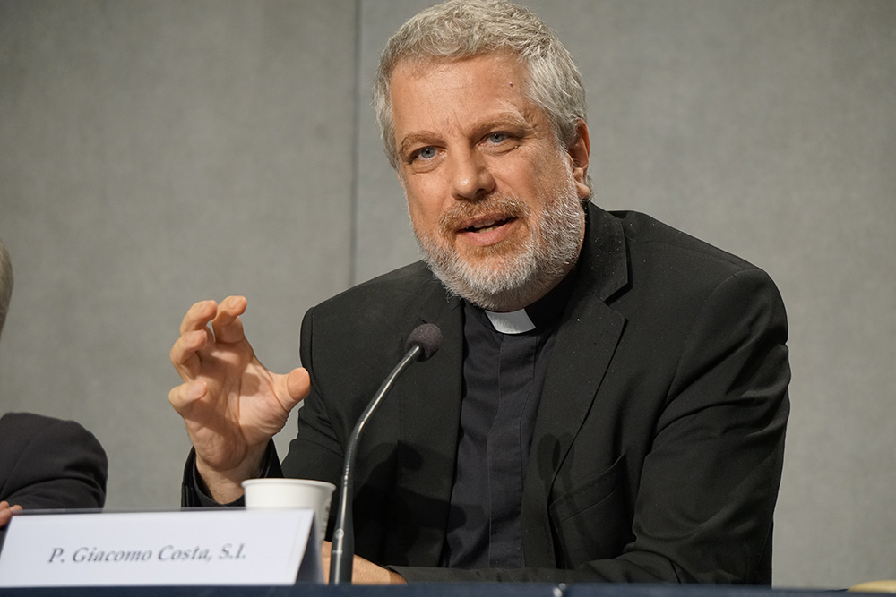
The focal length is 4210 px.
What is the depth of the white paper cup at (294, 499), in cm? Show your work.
Opposite edges: (242, 487), (330, 507)
Physical span across the view ≈ 6.7 cm
Span in pixels = √((330 − 242)² + (507 − 487)²) = 90 px
Depth = focal length × physical span / span in pixels = 4210 × 6.7 / 90 = 313.4 cm
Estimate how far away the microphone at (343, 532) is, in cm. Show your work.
Opposite edges: (426, 322), (328, 582)
Physical span across the view ≈ 20.9 cm
Span in pixels = √((426 − 328)² + (582 − 322)²) = 278 px
Depth = focal length × physical span / span in pixels = 4210 × 20.9 / 278 = 316.5 cm
